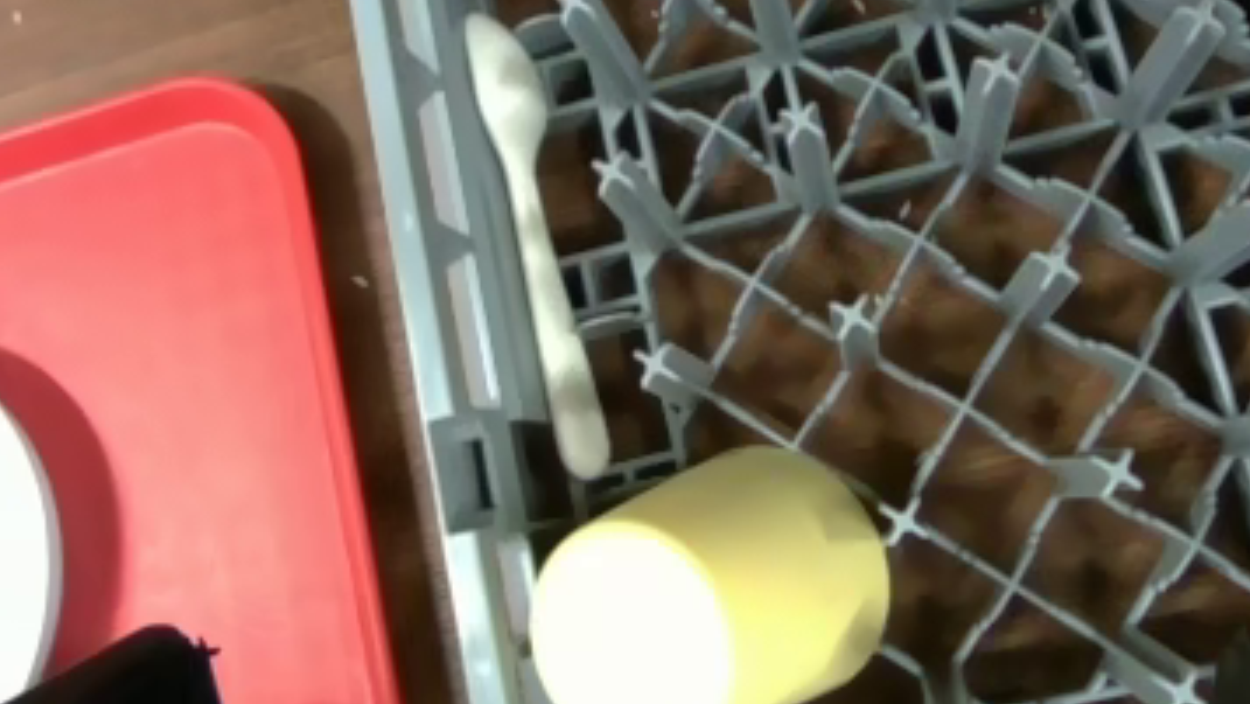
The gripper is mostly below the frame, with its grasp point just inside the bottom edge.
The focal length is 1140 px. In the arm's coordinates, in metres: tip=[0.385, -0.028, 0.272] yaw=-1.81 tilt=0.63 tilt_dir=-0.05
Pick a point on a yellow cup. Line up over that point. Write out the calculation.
Yellow cup: pixel (709, 600)
Going straight down, the gripper lands at: (810, 557)
Gap right in the picture ≈ -0.023 m
Gap up in the picture ≈ -0.009 m
Picture right, in the arm's axes = (cos(yaw), sin(yaw)) = (cos(-1.81), sin(-1.81)) = (-0.237, -0.972)
Picture up, in the arm's axes = (-sin(yaw), cos(yaw)) = (0.972, -0.237)
Move = gap right × picture right + gap up × picture up = -0.023 × (-0.237, -0.972) + (-0.009) × (0.972, -0.237) = (-0.003, 0.024) m
New position = tip + move = (0.385, -0.028) + (-0.003, 0.024) = (0.382, -0.004) m
Length of the move = √((-0.003)² + 0.024²) = 0.024 m
Lined up to begin with (within 0.02 m)? 0.024 ≥ 0.02, so no
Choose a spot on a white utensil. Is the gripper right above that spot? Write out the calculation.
White utensil: pixel (509, 92)
Going straight down, the gripper lands at: (810, 557)
Gap right in the picture ≈ -0.099 m
Gap up in the picture ≈ 0.145 m
Picture right, in the arm's axes = (cos(yaw), sin(yaw)) = (cos(-1.81), sin(-1.81)) = (-0.237, -0.972)
Picture up, in the arm's axes = (-sin(yaw), cos(yaw)) = (0.972, -0.237)
Move = gap right × picture right + gap up × picture up = -0.099 × (-0.237, -0.972) + 0.145 × (0.972, -0.237) = (0.164, 0.062) m
New position = tip + move = (0.385, -0.028) + (0.164, 0.062) = (0.549, 0.034) m
Length of the move = √(0.164² + 0.062²) = 0.175 m
Lined up (within 0.02 m)? 0.175 ≥ 0.02, so no
